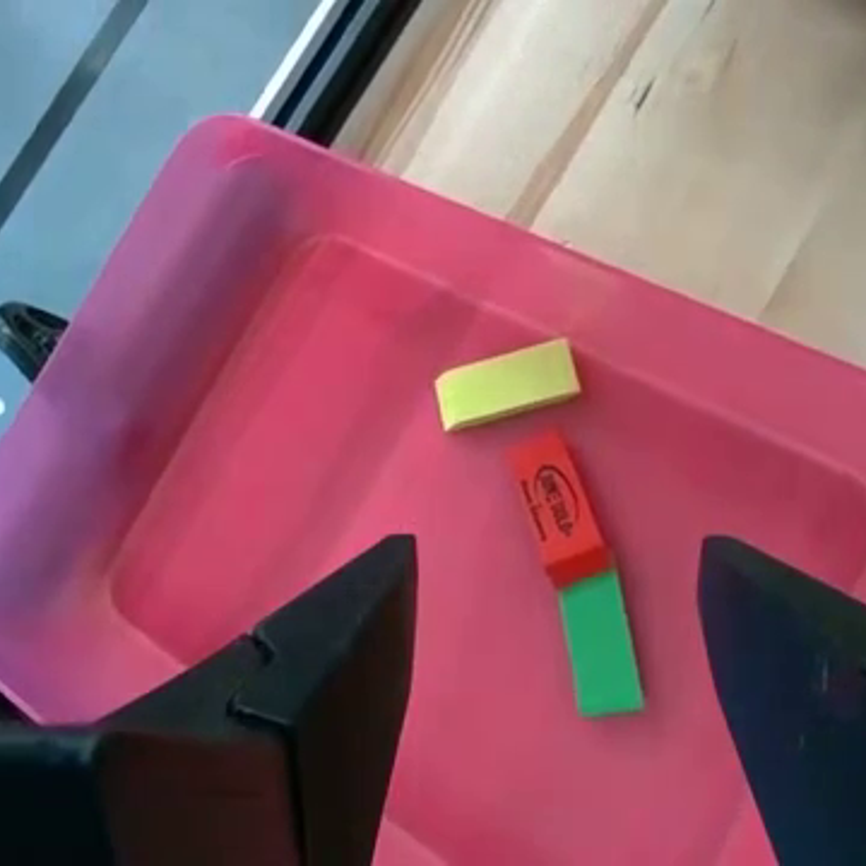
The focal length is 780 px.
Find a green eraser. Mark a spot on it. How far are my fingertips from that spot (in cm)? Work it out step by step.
Where the fingertips would meet: pixel (573, 576), depth ≈ 11.0 cm
Green eraser: pixel (604, 672), depth ≈ 23.8 cm
Ahead = object depth − fingertip depth = 23.8 − 11.0 = 12.8 cm
Right of the fingertips ≈ 2.2 cm
Down from the fingertips ≈ 5.2 cm
Total distance = √(ahead² + right² + down²) = √(12.8² + 2.2² + 5.2²) = 14.0 cm
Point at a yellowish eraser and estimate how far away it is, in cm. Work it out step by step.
Position in the image: (513, 383)
Opposite edges: (439, 403), (574, 366)
Apparent size = √((574 − 439)² + (403 − 366)²) = 140 px
True size ≈ 4.8 cm
Distance = focal length × true size ÷ apparent size = 780 × 4.8 ÷ 140 = 26.7 cm
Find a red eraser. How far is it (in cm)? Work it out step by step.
Position in the image: (561, 518)
Opposite edges: (530, 441), (584, 578)
Apparent size = √((584 − 530)² + (578 − 441)²) = 147 px
True size ≈ 4.8 cm
Distance = focal length × true size ÷ apparent size = 780 × 4.8 ÷ 147 = 25.5 cm
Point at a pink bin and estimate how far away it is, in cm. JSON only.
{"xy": [224, 446], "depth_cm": 29.9}
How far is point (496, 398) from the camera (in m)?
0.267
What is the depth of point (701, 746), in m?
0.234
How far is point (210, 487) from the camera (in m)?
0.298
